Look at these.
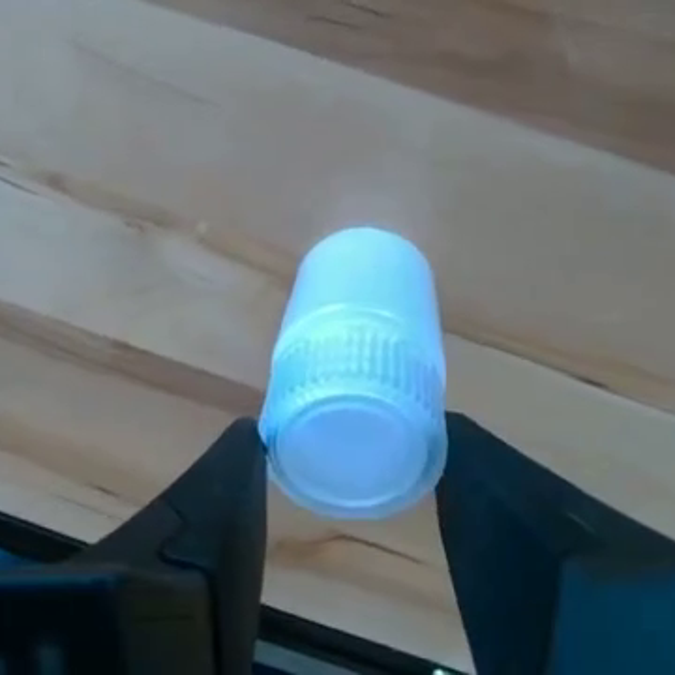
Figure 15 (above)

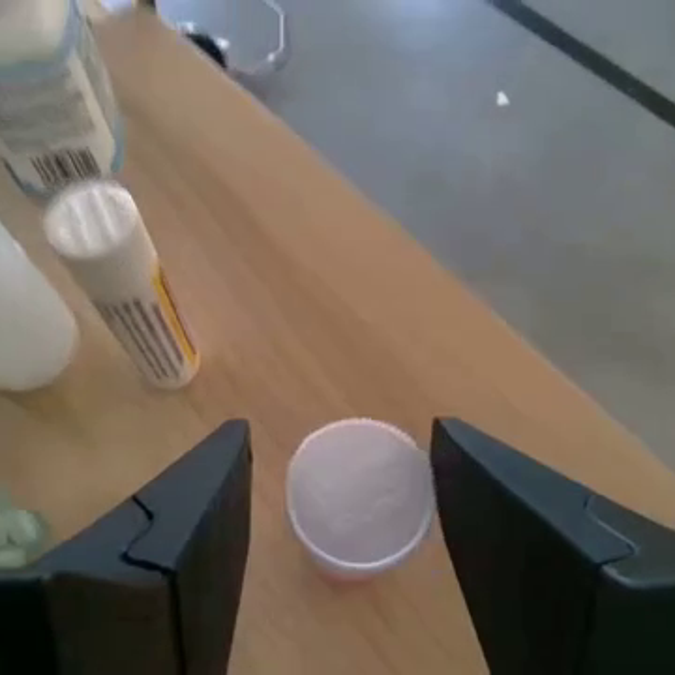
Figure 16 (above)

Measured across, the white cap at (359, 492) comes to 1.0 inches.
